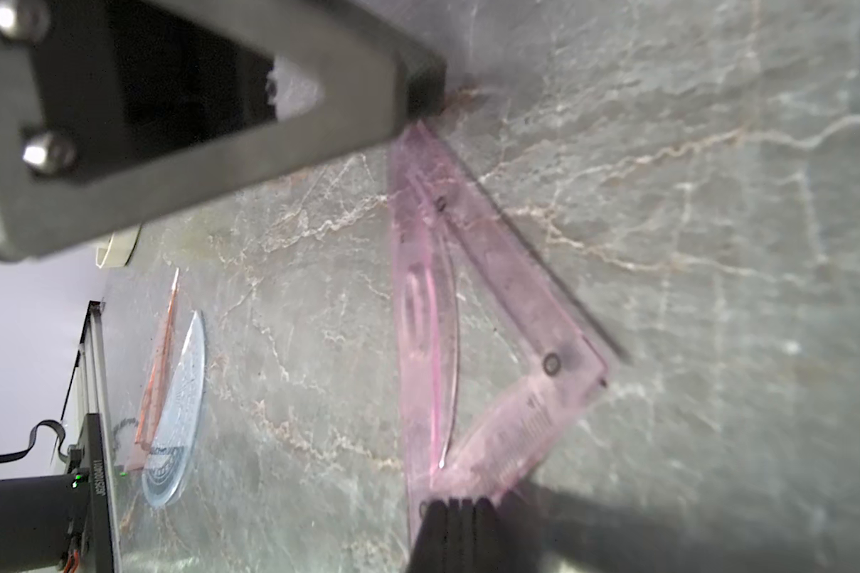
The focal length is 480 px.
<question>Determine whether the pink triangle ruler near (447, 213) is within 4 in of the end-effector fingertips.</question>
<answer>Yes.</answer>
